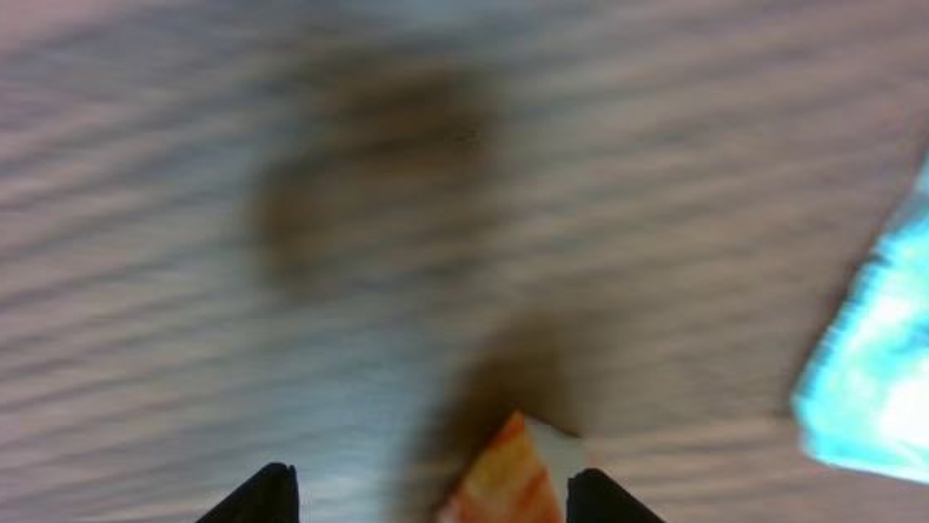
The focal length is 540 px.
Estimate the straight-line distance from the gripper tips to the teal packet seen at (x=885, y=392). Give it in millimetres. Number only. 112
